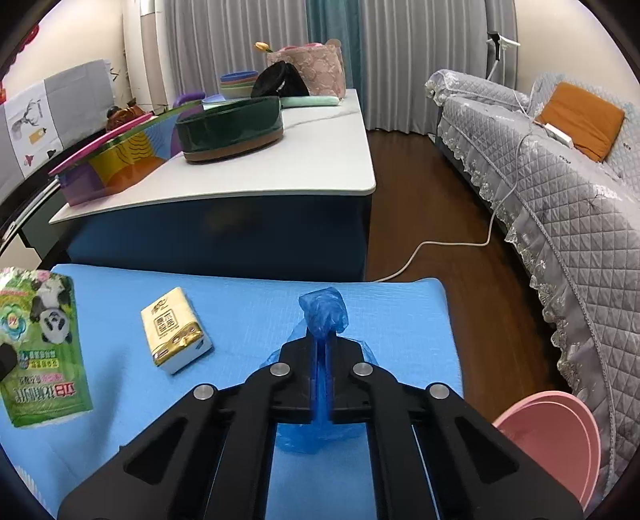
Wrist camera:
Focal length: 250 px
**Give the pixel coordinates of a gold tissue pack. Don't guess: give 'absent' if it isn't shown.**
column 171, row 327

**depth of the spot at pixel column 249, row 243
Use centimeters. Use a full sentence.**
Relative to the camera, the spot at pixel column 249, row 243 sits at a depth of 22.4 cm.

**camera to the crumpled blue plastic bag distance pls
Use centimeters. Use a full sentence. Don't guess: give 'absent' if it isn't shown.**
Looking through the camera, the crumpled blue plastic bag is about 10.7 cm away.

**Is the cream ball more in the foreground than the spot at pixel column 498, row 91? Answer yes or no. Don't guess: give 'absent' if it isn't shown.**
absent

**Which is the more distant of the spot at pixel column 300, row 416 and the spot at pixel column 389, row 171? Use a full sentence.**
Out of the spot at pixel column 300, row 416 and the spot at pixel column 389, row 171, the one further from the camera is the spot at pixel column 389, row 171.

